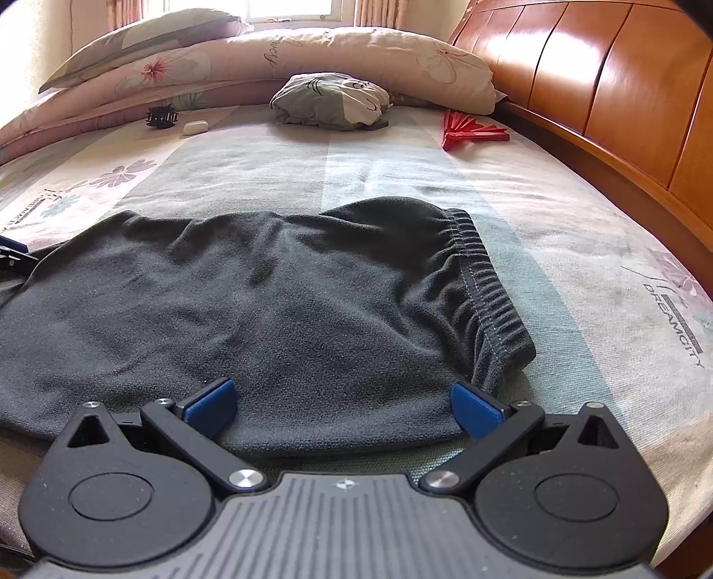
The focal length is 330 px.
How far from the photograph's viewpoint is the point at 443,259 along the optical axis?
0.644 ft

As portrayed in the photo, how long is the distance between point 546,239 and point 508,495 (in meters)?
0.29

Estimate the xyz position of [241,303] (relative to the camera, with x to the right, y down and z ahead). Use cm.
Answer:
(-5.9, -0.2, 18.5)

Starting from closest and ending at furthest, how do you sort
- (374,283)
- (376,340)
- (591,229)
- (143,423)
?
(143,423) < (376,340) < (374,283) < (591,229)

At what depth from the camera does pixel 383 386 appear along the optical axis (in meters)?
0.15

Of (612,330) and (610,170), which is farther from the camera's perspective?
(610,170)

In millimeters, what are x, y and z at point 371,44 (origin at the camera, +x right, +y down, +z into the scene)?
(66, -650, 636)

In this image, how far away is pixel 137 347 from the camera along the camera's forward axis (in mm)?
156

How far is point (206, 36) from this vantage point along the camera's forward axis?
63.4 centimetres

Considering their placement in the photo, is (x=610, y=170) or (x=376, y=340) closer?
(x=376, y=340)

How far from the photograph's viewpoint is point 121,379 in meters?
0.14

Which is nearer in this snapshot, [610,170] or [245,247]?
[245,247]

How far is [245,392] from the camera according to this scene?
0.15m

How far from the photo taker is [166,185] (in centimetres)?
33.1

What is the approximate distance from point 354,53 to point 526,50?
506mm

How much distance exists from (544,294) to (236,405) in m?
0.21

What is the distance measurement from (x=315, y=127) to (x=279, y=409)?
50.5 cm

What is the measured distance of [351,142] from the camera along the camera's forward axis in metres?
0.45

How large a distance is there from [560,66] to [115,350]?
943mm

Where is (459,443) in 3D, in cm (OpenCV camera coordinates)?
(5.0, 5.9, 13.0)

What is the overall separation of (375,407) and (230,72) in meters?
0.84

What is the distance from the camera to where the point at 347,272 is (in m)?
0.20

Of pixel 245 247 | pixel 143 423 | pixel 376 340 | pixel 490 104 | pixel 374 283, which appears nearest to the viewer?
pixel 143 423
